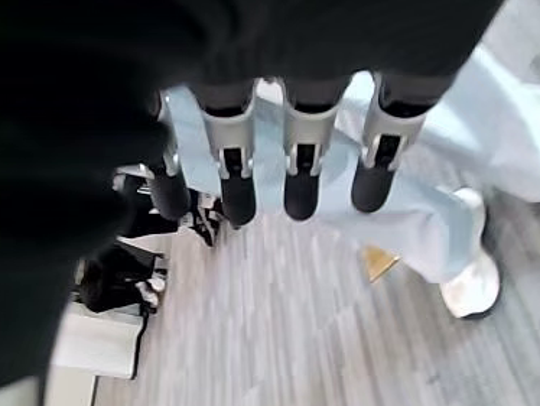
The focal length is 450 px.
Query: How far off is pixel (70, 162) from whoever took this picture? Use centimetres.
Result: about 6.8 centimetres
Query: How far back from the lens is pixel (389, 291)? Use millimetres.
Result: about 1002 millimetres
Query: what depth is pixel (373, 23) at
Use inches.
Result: about 3.3 inches
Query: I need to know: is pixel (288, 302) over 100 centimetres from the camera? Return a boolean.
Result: true
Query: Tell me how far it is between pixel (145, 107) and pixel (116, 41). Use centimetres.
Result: about 1.1 centimetres
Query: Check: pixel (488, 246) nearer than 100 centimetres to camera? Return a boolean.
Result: true
